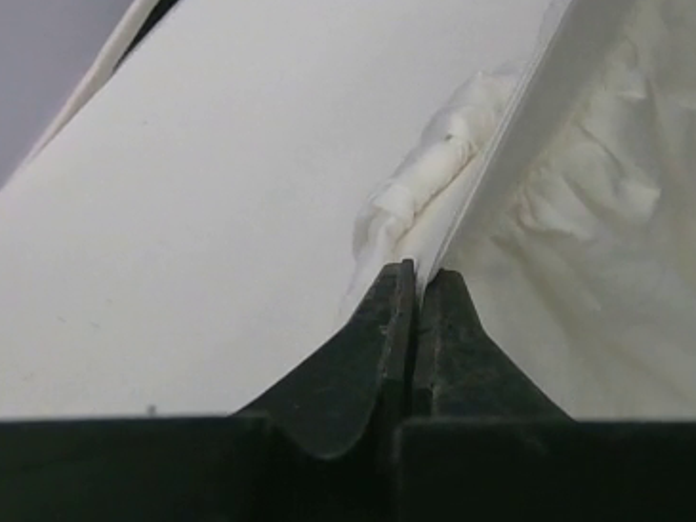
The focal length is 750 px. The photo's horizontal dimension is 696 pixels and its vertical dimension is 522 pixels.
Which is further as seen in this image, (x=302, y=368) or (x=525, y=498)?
(x=302, y=368)

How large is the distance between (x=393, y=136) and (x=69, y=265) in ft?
0.839

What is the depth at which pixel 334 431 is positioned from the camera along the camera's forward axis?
7.3 cm

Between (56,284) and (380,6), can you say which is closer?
(380,6)

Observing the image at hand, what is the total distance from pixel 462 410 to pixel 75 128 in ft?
1.805

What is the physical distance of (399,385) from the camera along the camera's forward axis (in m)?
0.088

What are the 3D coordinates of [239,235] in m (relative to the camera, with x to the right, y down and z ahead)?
(-0.069, -0.018, 0.501)

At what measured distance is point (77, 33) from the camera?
55.8 centimetres

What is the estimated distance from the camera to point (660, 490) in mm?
31

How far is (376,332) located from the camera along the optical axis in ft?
0.351

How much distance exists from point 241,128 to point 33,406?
241mm

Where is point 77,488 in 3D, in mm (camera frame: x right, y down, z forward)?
(-11, 10, 35)

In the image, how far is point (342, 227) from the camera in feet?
1.542

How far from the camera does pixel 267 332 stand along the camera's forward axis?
0.484 metres

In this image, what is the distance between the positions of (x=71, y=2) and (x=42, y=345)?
0.789 ft

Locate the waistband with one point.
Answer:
[468,141]

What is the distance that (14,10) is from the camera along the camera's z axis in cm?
51.4

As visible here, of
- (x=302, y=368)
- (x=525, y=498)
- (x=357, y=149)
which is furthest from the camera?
(x=357, y=149)
